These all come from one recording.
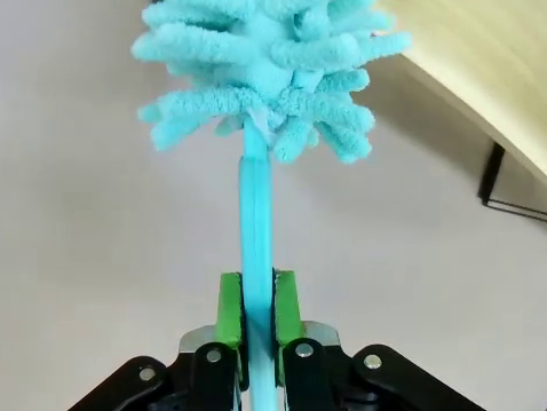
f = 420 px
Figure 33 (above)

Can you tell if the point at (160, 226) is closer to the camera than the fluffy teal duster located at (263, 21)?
No.
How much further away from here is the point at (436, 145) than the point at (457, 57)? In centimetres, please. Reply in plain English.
Roughly 21.4cm.
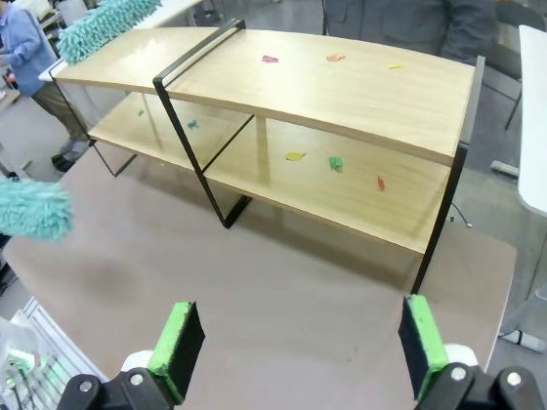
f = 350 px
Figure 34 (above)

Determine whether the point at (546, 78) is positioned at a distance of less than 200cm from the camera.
Yes.
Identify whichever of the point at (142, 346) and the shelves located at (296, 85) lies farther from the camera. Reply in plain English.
I think the point at (142, 346).
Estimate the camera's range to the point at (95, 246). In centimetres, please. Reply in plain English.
I'd say 77.2cm.
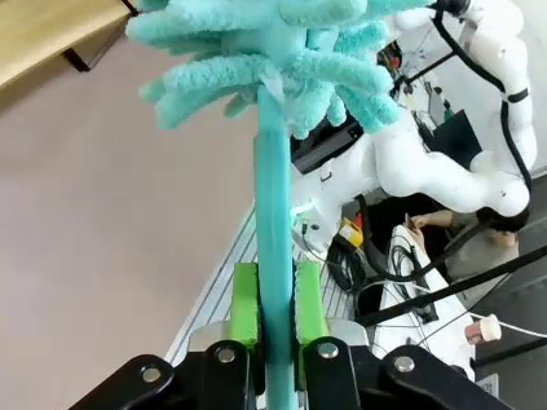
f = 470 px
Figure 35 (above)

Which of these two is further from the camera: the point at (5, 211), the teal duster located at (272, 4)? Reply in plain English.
Probably the point at (5, 211).
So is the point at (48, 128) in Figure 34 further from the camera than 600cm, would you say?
No.
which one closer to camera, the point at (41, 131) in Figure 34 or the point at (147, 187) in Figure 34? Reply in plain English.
The point at (147, 187) in Figure 34 is closer.
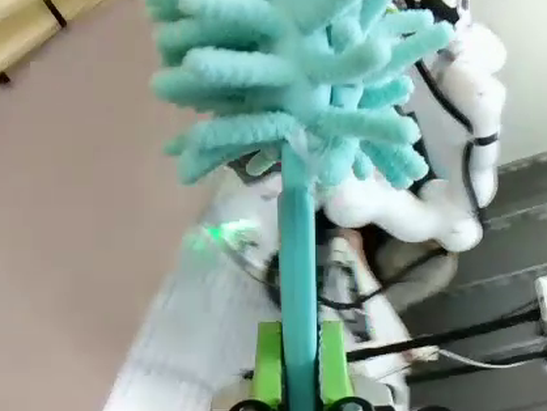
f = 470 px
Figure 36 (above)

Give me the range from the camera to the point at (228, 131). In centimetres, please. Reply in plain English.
Roughly 10.7cm from the viewpoint.
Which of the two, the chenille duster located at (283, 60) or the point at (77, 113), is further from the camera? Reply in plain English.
Looks like the point at (77, 113).
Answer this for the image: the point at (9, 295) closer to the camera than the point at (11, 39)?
No.
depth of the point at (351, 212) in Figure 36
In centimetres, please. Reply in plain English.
About 98.3cm from the camera.
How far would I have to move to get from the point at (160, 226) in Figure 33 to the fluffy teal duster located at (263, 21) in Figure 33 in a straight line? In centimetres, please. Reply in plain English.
They're about 23.9cm apart.
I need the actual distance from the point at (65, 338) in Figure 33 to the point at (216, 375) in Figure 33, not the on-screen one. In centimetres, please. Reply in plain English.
26.7cm or so.
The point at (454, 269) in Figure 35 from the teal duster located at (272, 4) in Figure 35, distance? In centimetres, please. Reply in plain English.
approx 238.2cm
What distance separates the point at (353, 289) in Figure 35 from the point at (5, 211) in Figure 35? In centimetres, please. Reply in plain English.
It comes to 100.5cm.
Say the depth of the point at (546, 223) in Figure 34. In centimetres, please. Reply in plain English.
It's roughly 136.1cm from the lens.
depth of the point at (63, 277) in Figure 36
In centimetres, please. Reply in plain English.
60.7cm.
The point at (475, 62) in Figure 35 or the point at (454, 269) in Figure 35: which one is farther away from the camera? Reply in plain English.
The point at (454, 269) in Figure 35 lies farther out.
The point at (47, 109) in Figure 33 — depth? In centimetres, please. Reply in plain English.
Roughly 26.8cm.
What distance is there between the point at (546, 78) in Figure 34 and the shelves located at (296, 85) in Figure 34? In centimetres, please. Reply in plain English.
I'd say 108.1cm.
